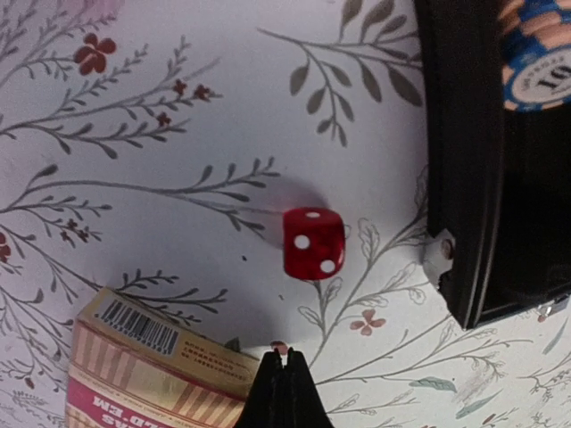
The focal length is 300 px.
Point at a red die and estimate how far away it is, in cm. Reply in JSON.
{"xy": [314, 231], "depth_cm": 7.4}
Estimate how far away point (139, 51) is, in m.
0.073
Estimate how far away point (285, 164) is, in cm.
8.4
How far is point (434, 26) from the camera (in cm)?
6.4
